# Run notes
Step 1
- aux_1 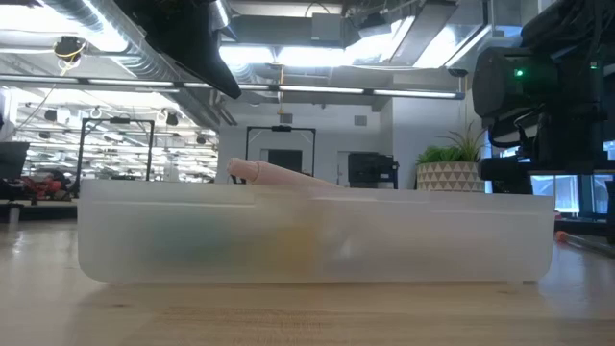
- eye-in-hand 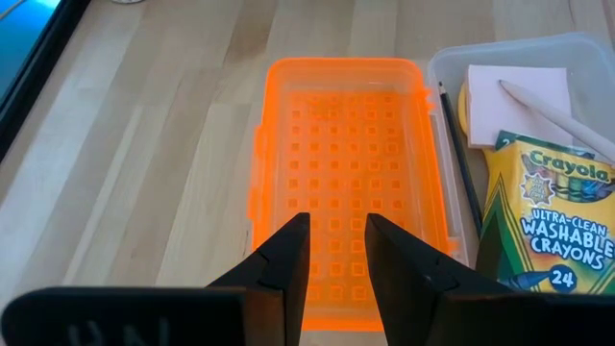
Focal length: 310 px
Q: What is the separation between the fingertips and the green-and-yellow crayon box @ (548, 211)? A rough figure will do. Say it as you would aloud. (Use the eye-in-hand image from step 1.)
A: One hundred sixty-six millimetres
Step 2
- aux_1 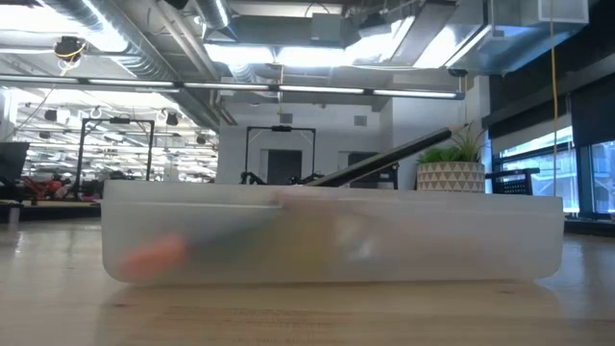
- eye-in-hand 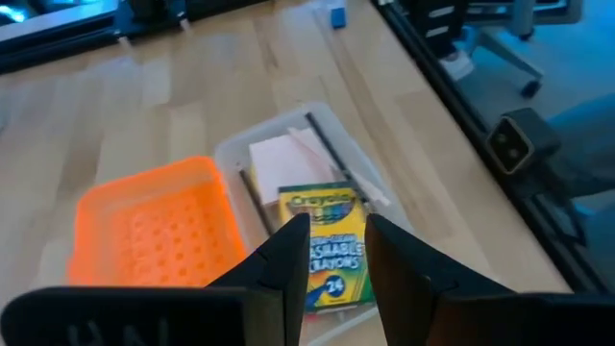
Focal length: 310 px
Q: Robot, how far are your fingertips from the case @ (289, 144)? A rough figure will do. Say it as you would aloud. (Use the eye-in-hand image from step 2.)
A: Two hundred thirty-one millimetres
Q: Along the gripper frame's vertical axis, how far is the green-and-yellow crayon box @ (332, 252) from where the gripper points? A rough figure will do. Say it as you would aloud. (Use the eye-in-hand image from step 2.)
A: Down: eighty-six millimetres
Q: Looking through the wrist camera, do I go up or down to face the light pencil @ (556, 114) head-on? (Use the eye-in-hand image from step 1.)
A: Up
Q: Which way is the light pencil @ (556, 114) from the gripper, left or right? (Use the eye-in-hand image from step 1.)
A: Right
